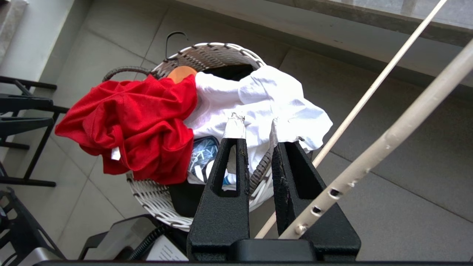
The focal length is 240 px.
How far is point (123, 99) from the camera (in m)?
0.393
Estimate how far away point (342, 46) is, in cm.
58.8
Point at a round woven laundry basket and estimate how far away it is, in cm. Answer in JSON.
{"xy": [207, 55], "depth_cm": 47.1}
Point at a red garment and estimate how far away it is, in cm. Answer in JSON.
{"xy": [128, 115], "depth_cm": 39.0}
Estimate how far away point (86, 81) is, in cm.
120.6
